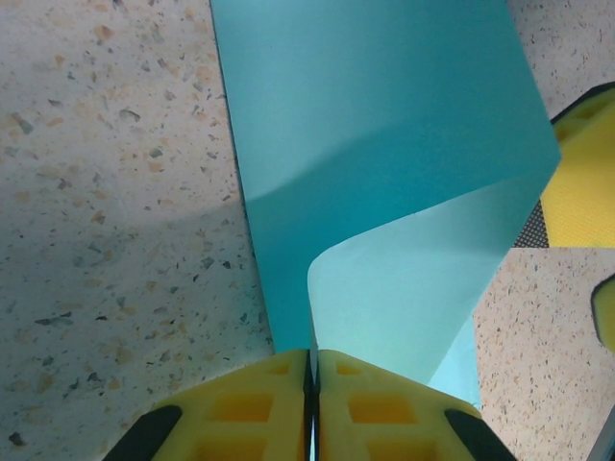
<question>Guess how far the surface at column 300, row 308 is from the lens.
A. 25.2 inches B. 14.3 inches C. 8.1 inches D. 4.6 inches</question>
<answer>D.</answer>
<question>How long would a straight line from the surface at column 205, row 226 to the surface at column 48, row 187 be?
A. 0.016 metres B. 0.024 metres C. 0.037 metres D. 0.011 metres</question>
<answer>C.</answer>
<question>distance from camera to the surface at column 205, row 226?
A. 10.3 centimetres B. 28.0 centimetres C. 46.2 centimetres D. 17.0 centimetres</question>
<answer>A.</answer>
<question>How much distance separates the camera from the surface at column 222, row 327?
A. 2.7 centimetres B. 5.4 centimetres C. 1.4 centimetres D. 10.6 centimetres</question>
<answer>D.</answer>
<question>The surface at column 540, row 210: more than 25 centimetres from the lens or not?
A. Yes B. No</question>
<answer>B.</answer>
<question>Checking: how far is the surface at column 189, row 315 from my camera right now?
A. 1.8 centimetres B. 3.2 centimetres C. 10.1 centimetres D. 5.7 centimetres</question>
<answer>C.</answer>
